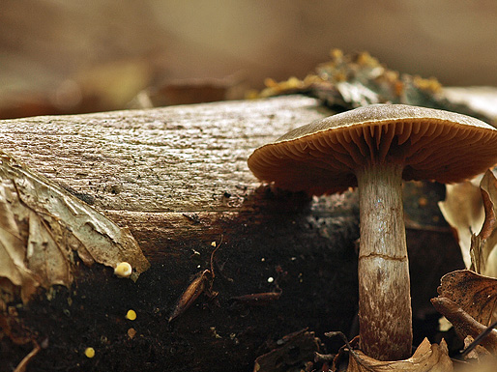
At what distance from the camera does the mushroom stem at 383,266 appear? Around 14.2 centimetres.
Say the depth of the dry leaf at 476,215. Looks like 16.3 centimetres.
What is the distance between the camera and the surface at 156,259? Around 13.6 centimetres.
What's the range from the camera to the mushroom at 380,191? Somewhere near 14.6 centimetres.
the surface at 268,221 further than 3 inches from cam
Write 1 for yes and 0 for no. 1
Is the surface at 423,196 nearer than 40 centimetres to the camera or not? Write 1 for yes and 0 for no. 1
